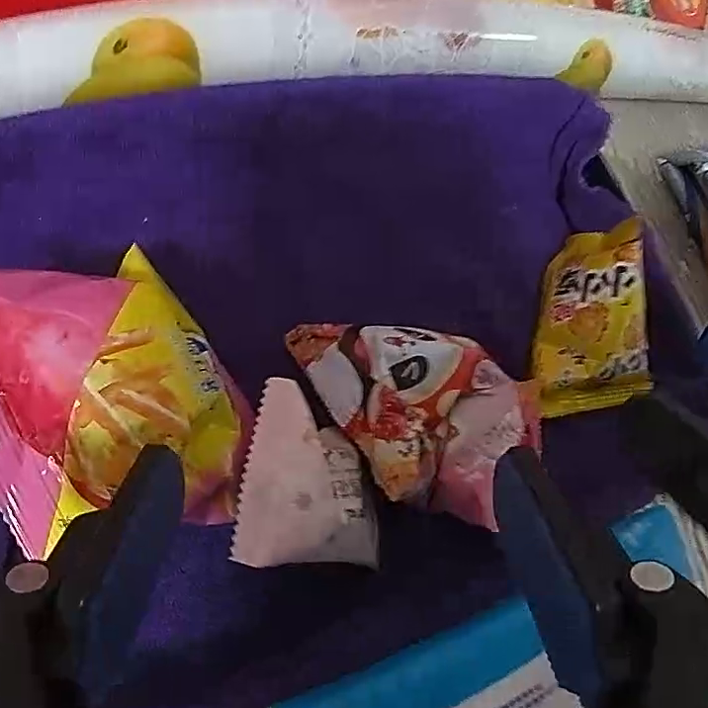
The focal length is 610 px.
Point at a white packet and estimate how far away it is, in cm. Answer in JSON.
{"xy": [306, 490], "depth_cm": 16.0}
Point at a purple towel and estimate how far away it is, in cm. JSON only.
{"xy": [251, 209], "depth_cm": 24.4}
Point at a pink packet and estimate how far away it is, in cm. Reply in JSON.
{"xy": [4, 367], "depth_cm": 13.8}
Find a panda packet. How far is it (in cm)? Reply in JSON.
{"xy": [409, 397], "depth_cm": 19.4}
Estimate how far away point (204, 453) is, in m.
0.156
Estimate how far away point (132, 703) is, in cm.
14.1
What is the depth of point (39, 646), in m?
0.063
